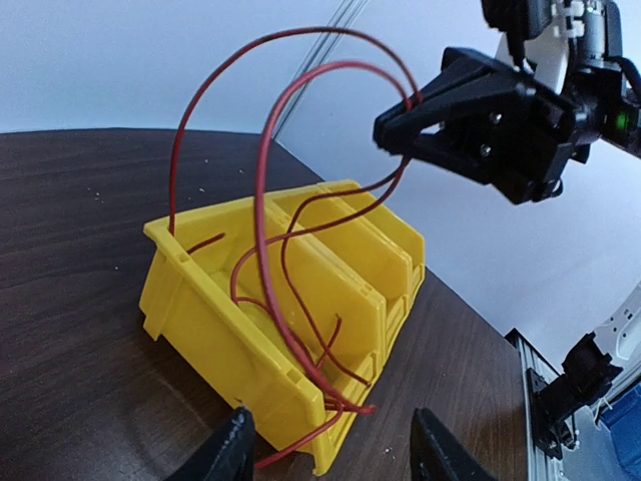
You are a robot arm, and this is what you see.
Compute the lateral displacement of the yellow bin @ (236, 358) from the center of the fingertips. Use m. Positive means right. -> -0.054
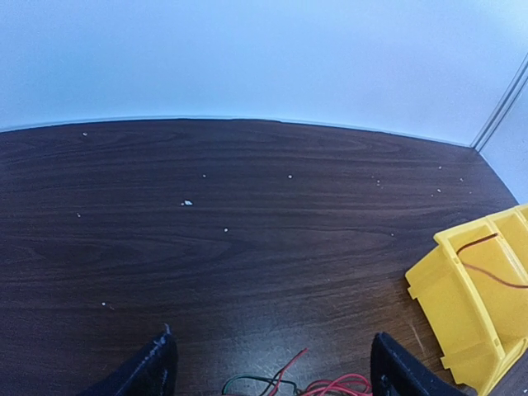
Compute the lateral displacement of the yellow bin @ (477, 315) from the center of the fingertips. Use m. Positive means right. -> 0.185
